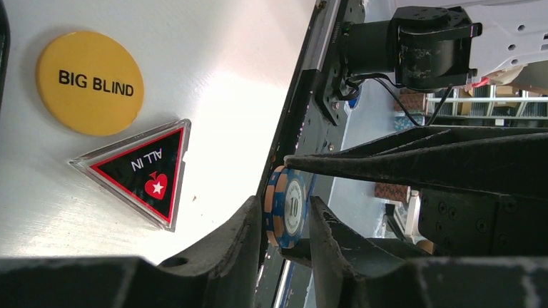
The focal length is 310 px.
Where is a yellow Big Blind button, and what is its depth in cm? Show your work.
Pixel: (89, 79)
Opposite edges: (68, 126), (112, 39)
Apparent size = sqrt((112 - 68)^2 + (126 - 39)^2) = 97 px
Physical size: about 4.7 cm
Distance = focal length * physical size / apparent size = 310 * 4.7 / 97 = 15.0 cm
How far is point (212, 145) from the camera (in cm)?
22.1
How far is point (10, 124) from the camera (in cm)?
12.0
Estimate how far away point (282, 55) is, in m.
0.29
